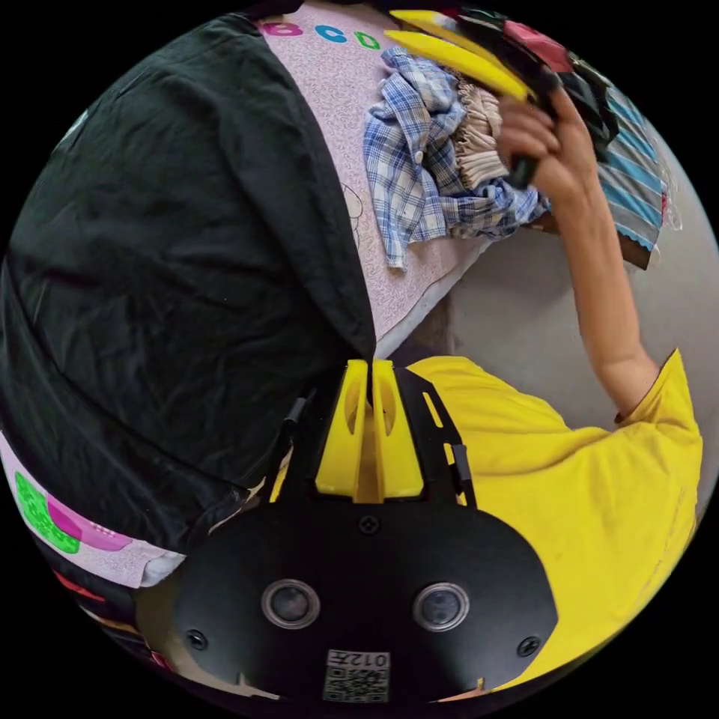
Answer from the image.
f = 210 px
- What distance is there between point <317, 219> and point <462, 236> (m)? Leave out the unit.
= 0.277
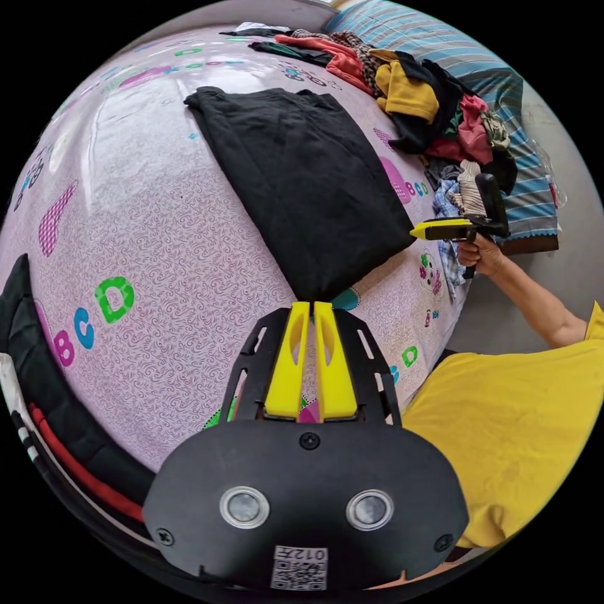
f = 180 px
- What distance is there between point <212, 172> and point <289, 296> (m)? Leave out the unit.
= 0.186
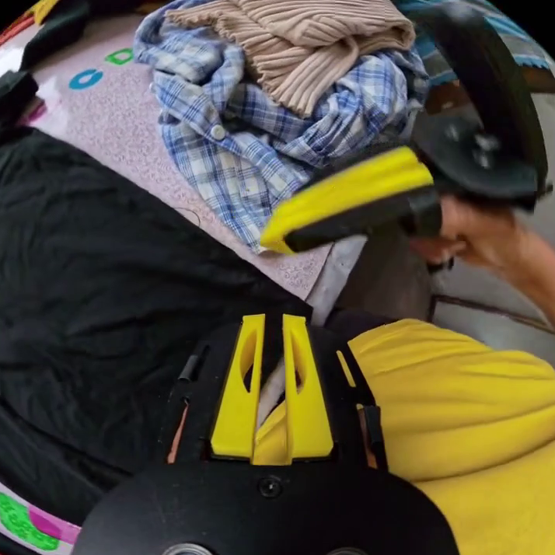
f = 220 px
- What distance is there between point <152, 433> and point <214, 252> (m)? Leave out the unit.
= 0.208
